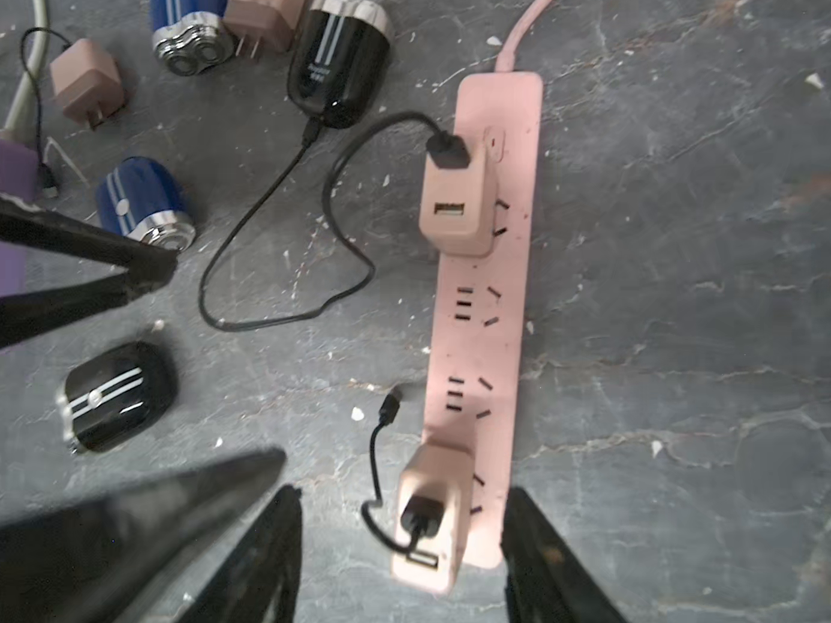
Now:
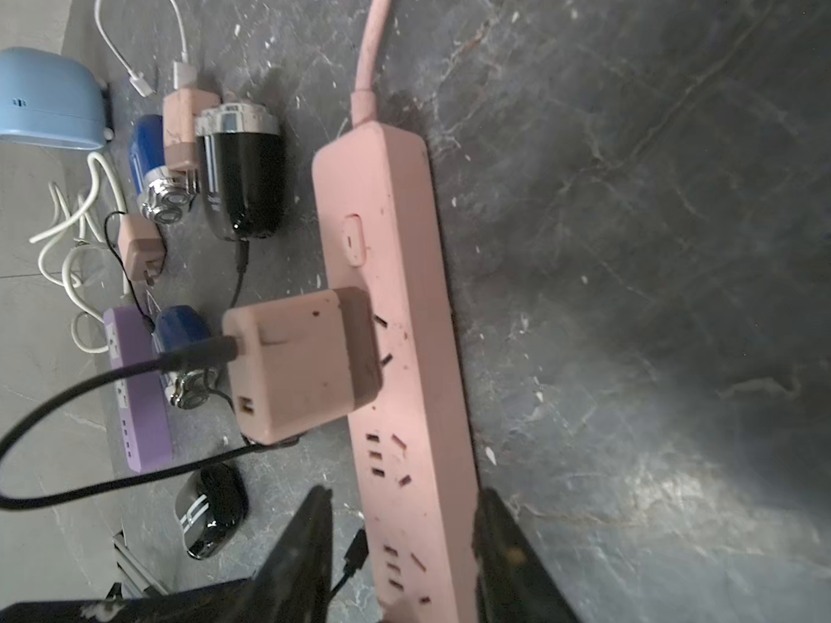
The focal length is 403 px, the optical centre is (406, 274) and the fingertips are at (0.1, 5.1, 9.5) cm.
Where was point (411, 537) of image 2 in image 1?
[485, 365]
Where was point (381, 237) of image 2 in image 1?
[521, 147]
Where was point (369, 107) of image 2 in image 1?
[508, 67]
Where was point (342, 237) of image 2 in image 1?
[485, 138]
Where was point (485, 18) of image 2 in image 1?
[600, 55]
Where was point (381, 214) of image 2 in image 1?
[526, 133]
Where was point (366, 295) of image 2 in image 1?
[496, 182]
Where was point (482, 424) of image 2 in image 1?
[529, 304]
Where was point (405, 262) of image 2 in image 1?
[536, 169]
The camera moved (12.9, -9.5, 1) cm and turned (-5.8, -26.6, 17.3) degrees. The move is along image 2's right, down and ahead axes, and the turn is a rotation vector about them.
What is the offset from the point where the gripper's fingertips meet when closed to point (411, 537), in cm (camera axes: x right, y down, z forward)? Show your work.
Same point in image 1: (485, 365)
Lens distortion: small
With the camera's turn undone = (485, 365) rotated by (5.8, 26.6, -17.3) degrees = (736, 273)
Disparity in x = 736 − 411 = 325 px
Pixels from centre = 736 − 406 = 330 px
Depth = (focal length × move right − pixels from centre × move ahead) / disparity = (403 × 12.9 − 330 × 1) / 325 = (5198.7 − 330) / 325 = 4868.7 / 325 = 15.0 cm
Right of the camera ≈ 0.2 cm
Down from the camera ≈ 9.1 cm
Offset = (right, down, depth) − fingertips = (0.2, 9.1, 15.0) − (0.1, 5.1, 9.5) = (0.1, 4.0, 5.5) cm
Between the fingers? no
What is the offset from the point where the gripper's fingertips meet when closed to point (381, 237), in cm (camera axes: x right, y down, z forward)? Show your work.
Same point in image 1: (521, 147)
Lens distortion: small
With the camera's turn undone = (521, 147) rotated by (5.8, 26.6, -17.3) degrees = (712, -15)
Disparity in x = 712 − 381 = 331 px
Pixels from centre = 712 − 406 = 306 px
Depth = (focal length × move right − pixels from centre × move ahead) / disparity = (403 × 12.9 − 306 × 1) / 331 = (5198.7 − 306) / 331 = 4892.7 / 331 = 14.8 cm
Right of the camera = (x − centre x) × depth / focal length = (381 − 406) × 14.8 / 403 = -0.9 cm
Down from the camera = (y − centre y) × depth / focal length = (237 − 274) × 14.8 / 403 = -1.4 cm
Offset = (right, down, depth) − fingertips = (-0.9, -1.4, 14.8) − (0.1, 5.1, 9.5) = (-1.0, -6.5, 5.3) cm
Between the fingers? no
